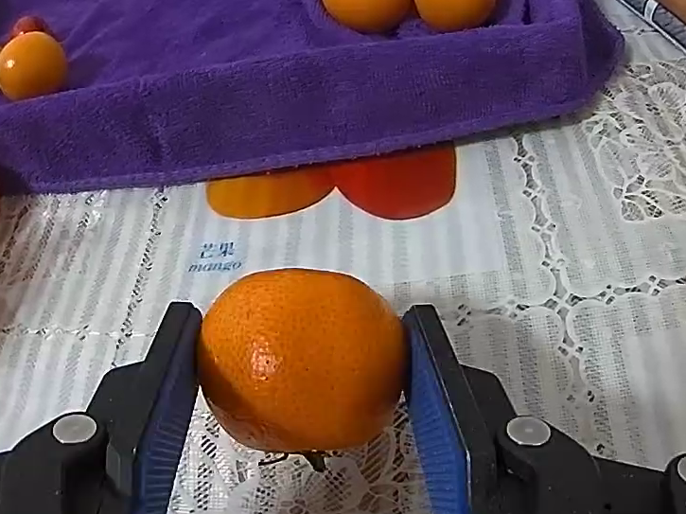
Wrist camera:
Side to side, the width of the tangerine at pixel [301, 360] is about 1.5 inches.
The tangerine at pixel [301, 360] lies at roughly 3.9 inches from the camera.
